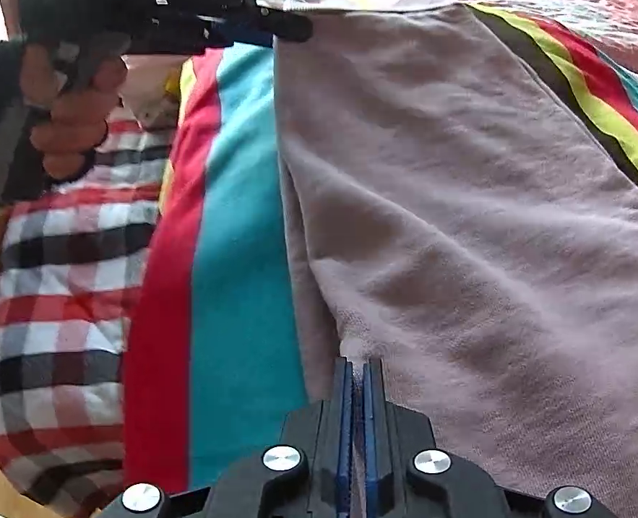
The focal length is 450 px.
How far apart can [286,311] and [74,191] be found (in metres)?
0.489

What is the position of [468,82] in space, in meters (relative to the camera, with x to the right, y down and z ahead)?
(0.093, -0.113, 0.259)

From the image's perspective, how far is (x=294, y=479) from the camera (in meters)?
0.079

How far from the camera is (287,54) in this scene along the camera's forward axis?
27.4 cm

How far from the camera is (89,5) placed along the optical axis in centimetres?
18.1

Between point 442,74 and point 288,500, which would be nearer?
point 288,500

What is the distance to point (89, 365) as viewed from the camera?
0.403 meters

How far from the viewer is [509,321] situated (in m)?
0.165

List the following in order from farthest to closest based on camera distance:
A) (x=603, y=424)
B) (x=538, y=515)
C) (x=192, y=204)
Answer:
(x=192, y=204) → (x=603, y=424) → (x=538, y=515)

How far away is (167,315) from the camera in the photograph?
0.207m

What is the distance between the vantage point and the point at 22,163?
0.199m

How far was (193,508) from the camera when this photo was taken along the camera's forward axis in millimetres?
77

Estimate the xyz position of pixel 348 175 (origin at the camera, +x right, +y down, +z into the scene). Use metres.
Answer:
(0.015, -0.043, 0.228)

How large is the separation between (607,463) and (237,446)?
0.457 feet

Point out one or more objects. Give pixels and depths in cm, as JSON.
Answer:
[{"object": "pants", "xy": [501, 234], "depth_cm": 19.6}]

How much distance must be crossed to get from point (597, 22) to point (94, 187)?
3.850ft

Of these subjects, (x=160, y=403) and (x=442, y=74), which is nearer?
(x=160, y=403)
